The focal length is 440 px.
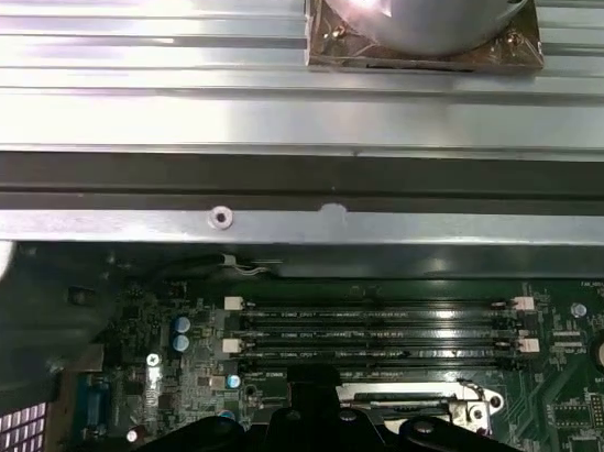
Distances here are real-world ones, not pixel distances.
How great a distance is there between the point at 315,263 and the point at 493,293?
10.2 centimetres

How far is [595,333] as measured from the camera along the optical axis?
9.59 inches

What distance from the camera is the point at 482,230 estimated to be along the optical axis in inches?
3.67

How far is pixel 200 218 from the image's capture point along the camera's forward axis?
0.089 meters

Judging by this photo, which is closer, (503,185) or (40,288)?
(503,185)

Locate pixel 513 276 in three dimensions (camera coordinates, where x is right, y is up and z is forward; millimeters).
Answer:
(114, -27, 237)

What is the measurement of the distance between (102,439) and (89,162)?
17.7cm

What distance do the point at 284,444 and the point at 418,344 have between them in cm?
14.9

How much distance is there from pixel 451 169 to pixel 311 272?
14.7 cm

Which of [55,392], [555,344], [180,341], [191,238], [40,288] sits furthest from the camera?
[555,344]

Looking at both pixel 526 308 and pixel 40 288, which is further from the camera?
pixel 526 308

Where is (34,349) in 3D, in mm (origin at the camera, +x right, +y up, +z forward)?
(-84, -39, 133)

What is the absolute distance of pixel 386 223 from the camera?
0.301ft

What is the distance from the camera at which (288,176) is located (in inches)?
3.64

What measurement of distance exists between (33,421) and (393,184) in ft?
0.574

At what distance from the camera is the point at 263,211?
3.56 inches

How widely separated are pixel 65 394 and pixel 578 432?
257 mm

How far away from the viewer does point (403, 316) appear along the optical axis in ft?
0.777

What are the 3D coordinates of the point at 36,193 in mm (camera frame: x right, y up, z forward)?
(-55, 7, 88)

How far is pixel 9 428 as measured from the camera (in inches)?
6.13

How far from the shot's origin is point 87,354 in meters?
0.199

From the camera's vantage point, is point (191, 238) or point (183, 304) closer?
point (191, 238)

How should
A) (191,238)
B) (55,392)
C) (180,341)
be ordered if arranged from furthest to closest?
(180,341) > (55,392) > (191,238)
